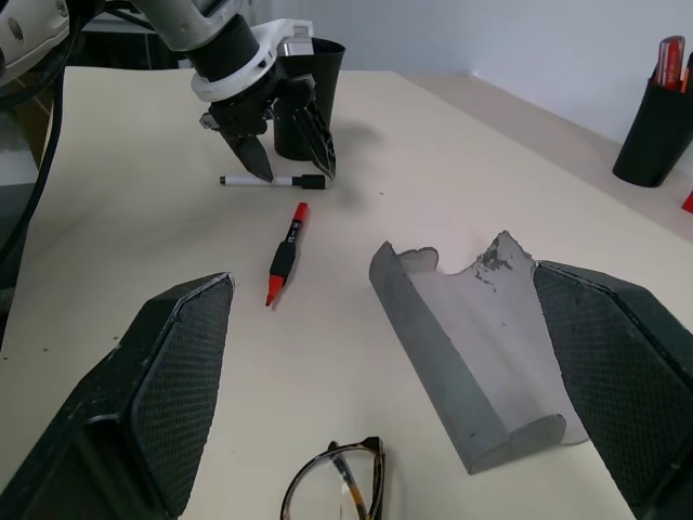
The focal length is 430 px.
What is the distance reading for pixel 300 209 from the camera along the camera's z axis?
38.5 centimetres

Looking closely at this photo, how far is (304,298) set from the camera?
1.009ft

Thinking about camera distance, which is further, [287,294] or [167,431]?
[287,294]

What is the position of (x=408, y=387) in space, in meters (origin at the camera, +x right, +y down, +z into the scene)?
(0.039, 0.077, 0.255)

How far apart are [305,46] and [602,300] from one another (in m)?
0.384

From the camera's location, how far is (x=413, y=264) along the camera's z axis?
13.15 inches

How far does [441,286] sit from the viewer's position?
1.100ft

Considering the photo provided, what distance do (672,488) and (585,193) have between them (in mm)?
526

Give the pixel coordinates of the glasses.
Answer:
[336, 482]

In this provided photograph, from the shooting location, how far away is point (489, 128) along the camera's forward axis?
663 millimetres

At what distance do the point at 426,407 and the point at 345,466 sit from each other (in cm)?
6.0

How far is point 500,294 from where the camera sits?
0.324 meters

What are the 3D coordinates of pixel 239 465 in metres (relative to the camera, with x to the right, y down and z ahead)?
(-0.051, 0.101, 0.206)

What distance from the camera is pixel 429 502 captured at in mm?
202

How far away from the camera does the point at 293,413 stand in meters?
0.232

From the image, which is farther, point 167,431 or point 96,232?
point 96,232

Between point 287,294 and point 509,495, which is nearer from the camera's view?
point 509,495

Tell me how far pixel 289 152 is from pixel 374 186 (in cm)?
10.3
